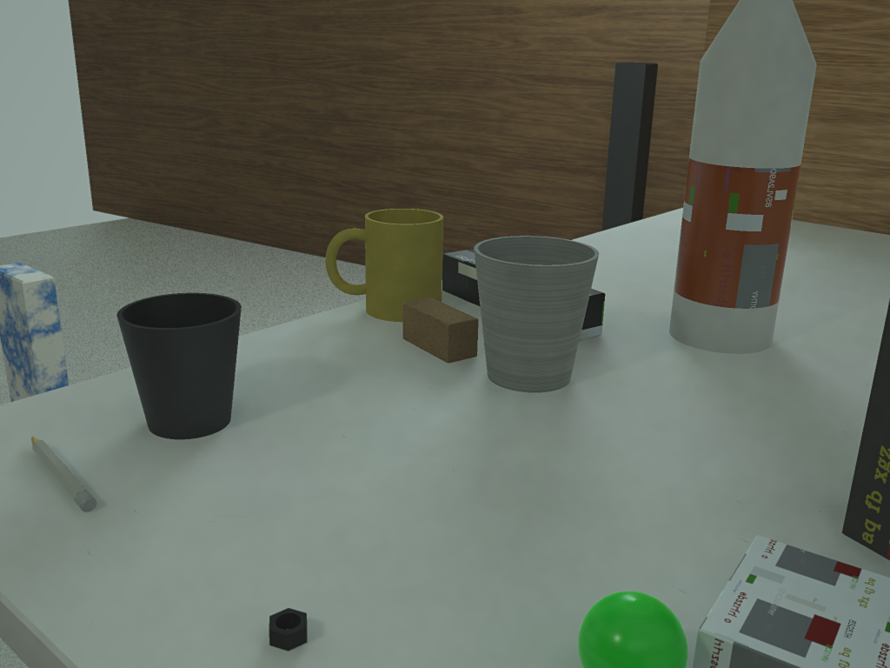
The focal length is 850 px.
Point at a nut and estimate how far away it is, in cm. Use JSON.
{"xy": [282, 631], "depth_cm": 36.4}
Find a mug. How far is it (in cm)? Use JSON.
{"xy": [395, 260], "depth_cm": 76.0}
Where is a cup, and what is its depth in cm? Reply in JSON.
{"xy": [183, 360], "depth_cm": 52.3}
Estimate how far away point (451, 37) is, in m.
3.68
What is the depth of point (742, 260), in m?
0.69
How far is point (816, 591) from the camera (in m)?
0.37
